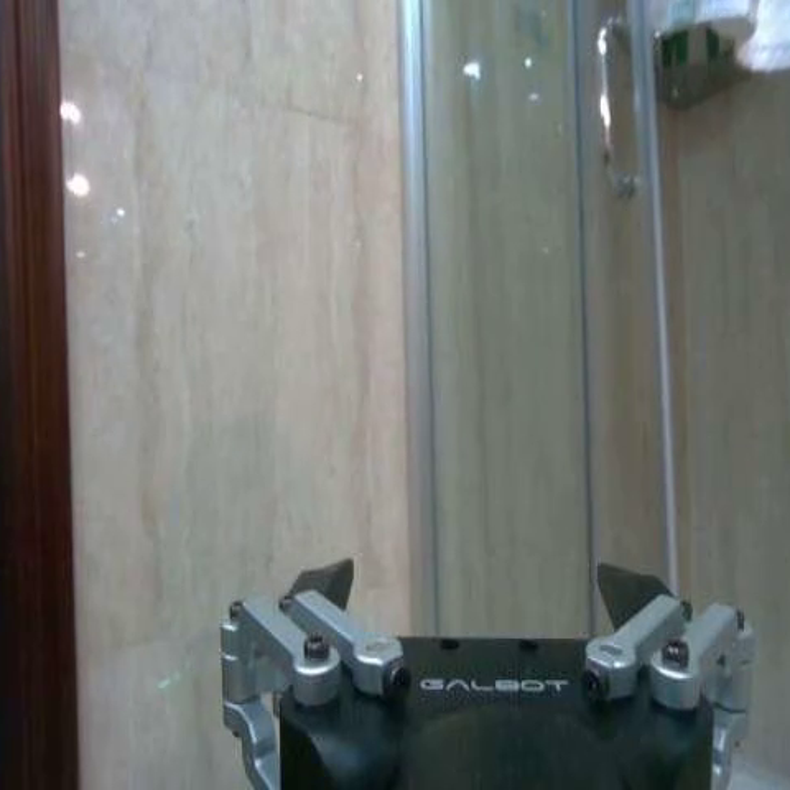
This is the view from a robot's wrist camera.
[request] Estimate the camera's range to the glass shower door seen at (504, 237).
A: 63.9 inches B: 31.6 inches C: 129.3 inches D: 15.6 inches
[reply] B
